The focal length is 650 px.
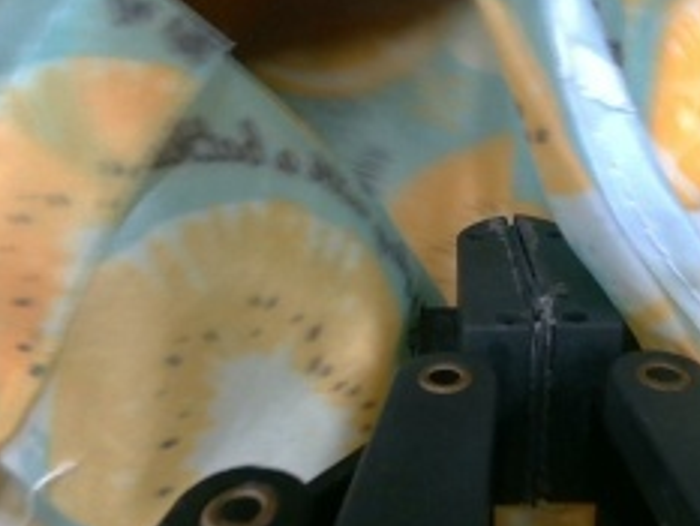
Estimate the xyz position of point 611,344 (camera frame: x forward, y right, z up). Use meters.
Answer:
(0.077, 0.032, -0.010)

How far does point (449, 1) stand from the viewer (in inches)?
5.13

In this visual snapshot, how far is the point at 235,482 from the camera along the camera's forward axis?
2.53 inches

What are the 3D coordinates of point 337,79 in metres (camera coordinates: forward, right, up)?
(0.123, -0.002, 0.034)

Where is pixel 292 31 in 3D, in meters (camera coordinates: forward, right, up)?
(0.135, -0.011, 0.047)

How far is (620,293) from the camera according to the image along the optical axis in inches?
3.35

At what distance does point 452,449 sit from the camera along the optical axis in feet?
0.201

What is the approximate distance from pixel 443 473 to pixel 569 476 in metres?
0.030

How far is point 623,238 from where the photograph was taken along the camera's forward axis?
0.278 ft

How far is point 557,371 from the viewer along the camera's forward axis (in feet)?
0.257

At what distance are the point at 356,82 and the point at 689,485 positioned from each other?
91 millimetres

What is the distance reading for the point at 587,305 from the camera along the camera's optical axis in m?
0.081

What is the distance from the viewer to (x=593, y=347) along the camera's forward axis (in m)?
0.077

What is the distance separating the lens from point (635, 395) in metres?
0.066
